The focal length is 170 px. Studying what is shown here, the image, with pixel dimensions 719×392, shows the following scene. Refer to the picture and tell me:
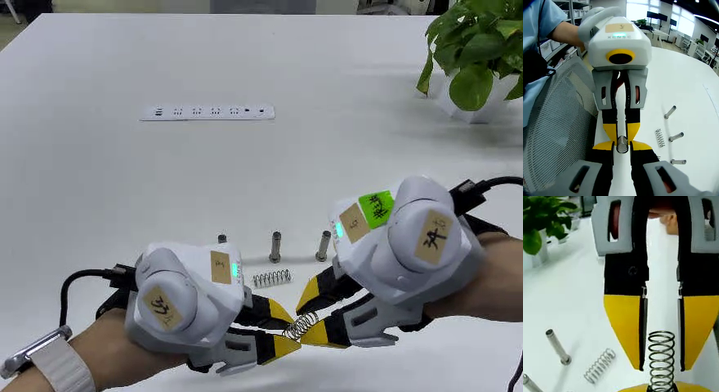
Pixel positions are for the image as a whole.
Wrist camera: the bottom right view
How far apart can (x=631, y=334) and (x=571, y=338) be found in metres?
0.208

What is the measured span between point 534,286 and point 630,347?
458 millimetres

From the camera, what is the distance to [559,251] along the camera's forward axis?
2.426 feet

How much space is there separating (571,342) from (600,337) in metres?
0.051

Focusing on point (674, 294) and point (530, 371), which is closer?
point (530, 371)

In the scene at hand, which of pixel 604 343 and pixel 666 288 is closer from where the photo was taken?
pixel 604 343

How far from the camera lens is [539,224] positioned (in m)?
0.517

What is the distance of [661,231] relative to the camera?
81.6 centimetres

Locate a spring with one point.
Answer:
[661, 365]

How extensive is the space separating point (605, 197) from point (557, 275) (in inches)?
17.83

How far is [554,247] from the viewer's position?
83.8cm

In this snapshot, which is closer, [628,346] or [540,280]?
[628,346]

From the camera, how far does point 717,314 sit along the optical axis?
8.2 cm

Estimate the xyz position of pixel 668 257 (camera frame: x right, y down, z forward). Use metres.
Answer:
(0.141, -0.113, 0.511)

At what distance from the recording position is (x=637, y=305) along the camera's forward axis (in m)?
0.093

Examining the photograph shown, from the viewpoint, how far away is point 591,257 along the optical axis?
59.9 cm

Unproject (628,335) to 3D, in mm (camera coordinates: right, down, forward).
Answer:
(4, 23, 96)

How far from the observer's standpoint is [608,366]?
221 mm
